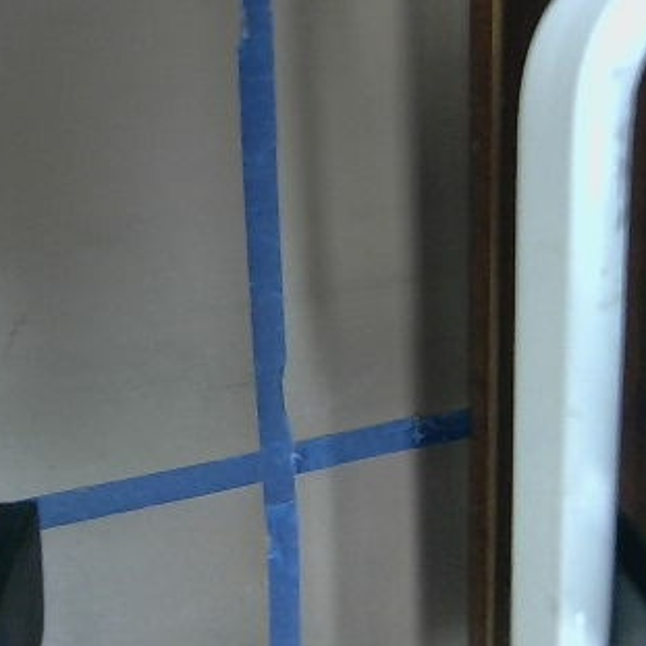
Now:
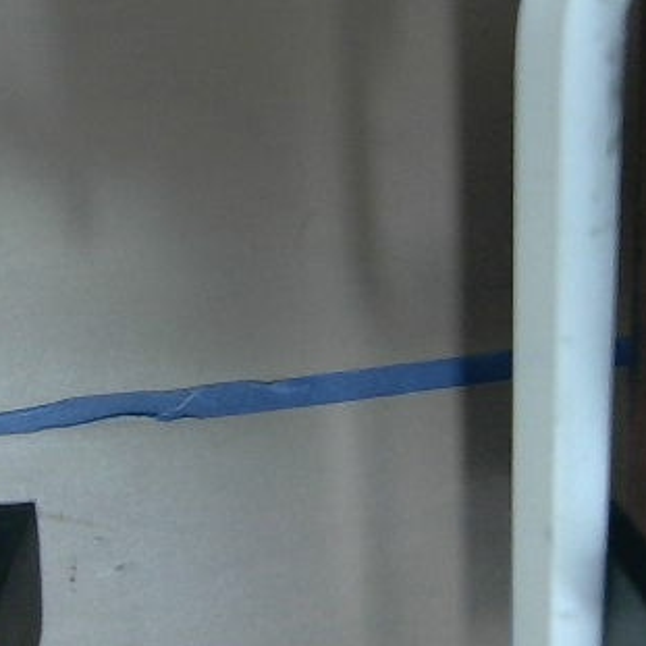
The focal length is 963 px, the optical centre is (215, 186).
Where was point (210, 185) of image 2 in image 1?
out of view
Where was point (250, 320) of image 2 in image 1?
out of view
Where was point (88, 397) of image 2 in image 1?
out of view
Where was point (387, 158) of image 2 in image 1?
[104, 256]
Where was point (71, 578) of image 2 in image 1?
out of view
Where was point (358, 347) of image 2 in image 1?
[84, 463]
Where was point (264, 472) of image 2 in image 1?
out of view
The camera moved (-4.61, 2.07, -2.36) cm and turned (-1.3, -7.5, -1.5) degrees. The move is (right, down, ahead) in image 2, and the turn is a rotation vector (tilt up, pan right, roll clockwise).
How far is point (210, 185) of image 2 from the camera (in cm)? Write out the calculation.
Match in image 1: out of view, so can't triangulate
Depth ≈ 27.5 cm
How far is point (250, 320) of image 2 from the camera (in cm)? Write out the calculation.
Match in image 1: out of view, so can't triangulate
Depth ≈ 28.6 cm
